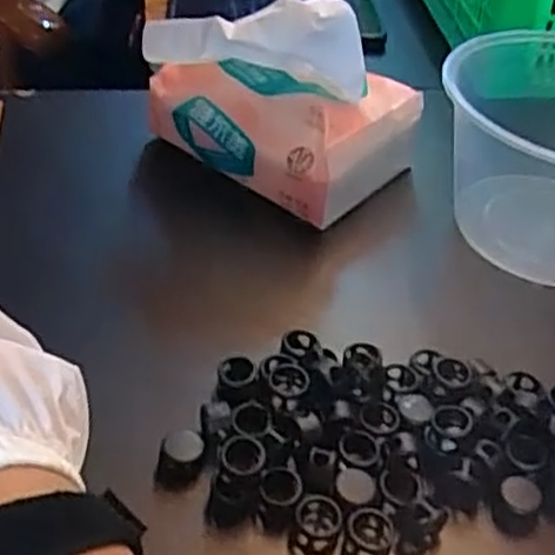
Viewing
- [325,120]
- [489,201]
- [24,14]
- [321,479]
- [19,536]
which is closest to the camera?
[19,536]

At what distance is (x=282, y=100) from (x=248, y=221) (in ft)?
0.246

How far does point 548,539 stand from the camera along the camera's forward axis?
31.5 centimetres

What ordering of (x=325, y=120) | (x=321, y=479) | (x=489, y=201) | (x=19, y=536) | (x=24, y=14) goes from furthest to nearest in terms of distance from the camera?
(x=24, y=14) > (x=489, y=201) > (x=325, y=120) > (x=321, y=479) > (x=19, y=536)

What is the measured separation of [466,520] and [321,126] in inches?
8.20

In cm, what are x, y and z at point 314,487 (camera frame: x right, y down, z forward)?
(1.4, 7.7, 30.8)

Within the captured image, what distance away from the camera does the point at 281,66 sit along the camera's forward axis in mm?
417

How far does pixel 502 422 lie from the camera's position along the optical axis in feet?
1.084

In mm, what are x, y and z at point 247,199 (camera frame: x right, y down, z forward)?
(-17, -46, 475)

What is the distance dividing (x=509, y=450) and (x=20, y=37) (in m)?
0.667

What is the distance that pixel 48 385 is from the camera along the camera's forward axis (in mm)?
286

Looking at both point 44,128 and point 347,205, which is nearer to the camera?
point 347,205

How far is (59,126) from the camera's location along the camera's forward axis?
51.8 centimetres

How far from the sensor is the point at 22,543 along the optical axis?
0.217 meters

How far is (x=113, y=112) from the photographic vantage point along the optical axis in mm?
517

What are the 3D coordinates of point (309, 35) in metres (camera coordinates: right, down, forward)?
(0.016, -0.120, 0.398)

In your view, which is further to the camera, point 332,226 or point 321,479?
point 332,226

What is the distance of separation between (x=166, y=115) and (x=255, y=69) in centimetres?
6.4

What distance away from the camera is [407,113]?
456 millimetres

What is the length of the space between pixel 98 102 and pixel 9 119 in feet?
0.187

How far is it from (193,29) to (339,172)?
0.104 metres

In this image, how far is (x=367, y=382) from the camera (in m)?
0.336
